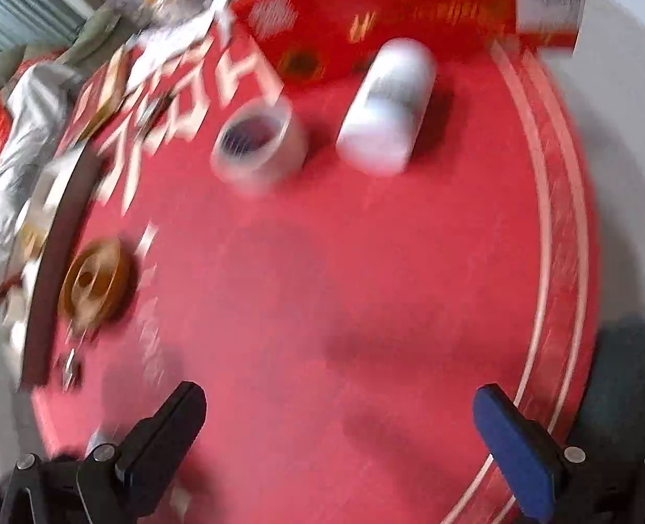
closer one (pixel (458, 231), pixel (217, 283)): pixel (458, 231)
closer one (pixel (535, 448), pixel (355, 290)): pixel (535, 448)
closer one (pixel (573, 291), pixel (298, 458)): pixel (573, 291)
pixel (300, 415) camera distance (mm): 150
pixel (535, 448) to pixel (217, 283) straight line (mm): 182
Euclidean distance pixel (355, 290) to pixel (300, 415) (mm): 70
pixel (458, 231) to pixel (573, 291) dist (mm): 68
